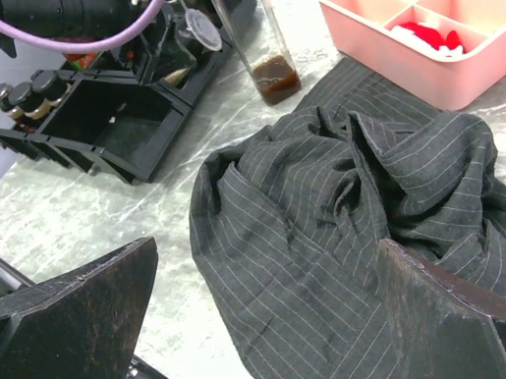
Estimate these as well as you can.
[request] how far sideways is the dark striped cloth located at 295,205 from the tool tip
Report lengths in centimeters.
[reply] right by 2.1
[request] Is the pink tray located at 504,11 positioned less than 100 cm from the arm's fingertips?
[reply] yep
[request] remaining fingertip advance to the dark striped cloth located at 295,205 in centimeters? Digits only.
[reply] 16.2
